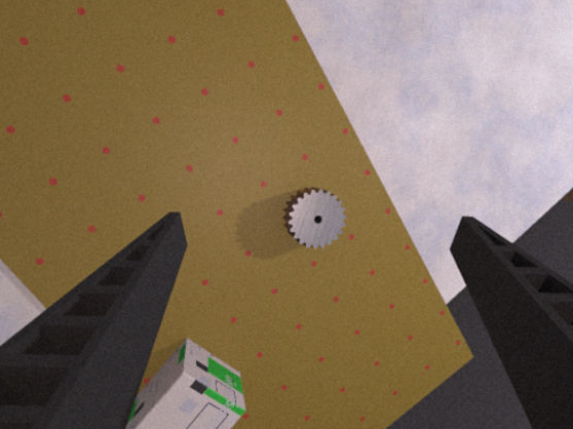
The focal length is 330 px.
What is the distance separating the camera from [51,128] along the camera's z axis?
0.227m

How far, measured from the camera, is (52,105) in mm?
224

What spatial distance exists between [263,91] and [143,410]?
0.252m

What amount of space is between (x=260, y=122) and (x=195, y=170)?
64mm

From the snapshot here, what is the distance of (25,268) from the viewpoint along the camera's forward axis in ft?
0.780

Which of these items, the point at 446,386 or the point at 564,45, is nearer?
the point at 564,45

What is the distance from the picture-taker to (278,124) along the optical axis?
0.263 m

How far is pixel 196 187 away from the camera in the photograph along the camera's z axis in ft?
0.840

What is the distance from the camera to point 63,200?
23.6 cm

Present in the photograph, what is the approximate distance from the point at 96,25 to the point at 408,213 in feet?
0.953

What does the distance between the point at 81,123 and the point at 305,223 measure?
0.581 ft

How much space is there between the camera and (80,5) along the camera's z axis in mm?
218

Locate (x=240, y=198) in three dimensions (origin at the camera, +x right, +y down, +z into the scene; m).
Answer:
(-0.037, -0.013, 0.266)

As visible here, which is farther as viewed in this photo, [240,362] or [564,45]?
[564,45]

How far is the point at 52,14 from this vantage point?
0.706ft

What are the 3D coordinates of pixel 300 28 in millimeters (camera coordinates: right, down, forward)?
(11, -147, 254)
